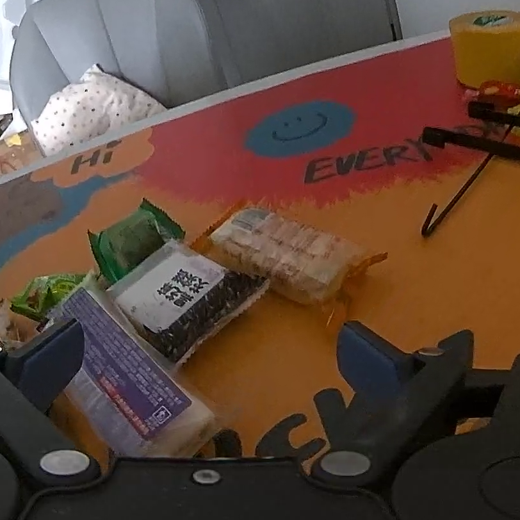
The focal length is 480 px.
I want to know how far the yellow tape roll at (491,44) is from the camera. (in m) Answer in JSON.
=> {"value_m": 0.314}
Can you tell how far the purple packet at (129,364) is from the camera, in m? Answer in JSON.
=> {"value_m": 0.198}
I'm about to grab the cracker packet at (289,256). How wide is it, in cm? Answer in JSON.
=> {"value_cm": 3.9}
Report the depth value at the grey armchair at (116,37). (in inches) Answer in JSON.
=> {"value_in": 40.4}
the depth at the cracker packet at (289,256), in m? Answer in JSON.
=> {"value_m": 0.241}
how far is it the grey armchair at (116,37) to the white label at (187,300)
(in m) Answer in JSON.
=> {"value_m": 0.929}
